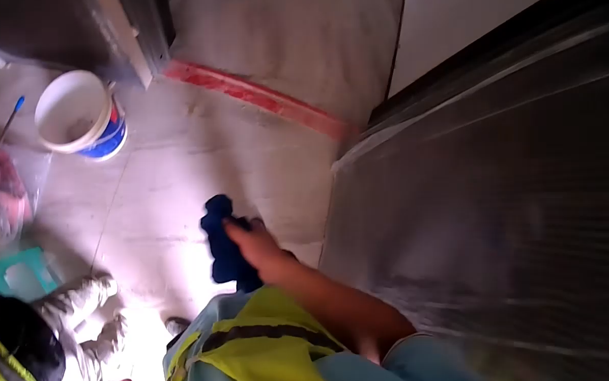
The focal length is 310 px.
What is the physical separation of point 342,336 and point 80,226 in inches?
47.29

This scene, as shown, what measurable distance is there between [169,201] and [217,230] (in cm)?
82.8

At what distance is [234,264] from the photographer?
0.489 metres

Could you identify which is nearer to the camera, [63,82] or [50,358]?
[50,358]

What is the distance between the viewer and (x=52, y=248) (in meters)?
1.029

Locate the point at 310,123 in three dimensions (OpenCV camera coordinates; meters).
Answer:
(0.032, -0.287, 1.325)

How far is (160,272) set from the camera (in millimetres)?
1175

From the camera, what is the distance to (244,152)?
130.7cm

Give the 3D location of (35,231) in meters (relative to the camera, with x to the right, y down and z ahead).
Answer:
(-1.188, 0.140, 1.009)

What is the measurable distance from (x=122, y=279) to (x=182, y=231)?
0.343 meters

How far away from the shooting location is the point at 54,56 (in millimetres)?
1011

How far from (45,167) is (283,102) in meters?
1.121

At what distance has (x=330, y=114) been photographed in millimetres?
1400

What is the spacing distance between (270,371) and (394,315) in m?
0.227

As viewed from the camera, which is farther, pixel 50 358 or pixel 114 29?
pixel 114 29

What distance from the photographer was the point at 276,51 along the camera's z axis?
137.4 centimetres

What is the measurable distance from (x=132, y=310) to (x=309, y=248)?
82.9 cm

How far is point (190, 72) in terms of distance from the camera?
1.251 m

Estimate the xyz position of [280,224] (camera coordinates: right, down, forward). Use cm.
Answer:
(-10.4, 14.6, 134.6)

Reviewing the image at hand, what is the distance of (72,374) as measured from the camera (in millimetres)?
660
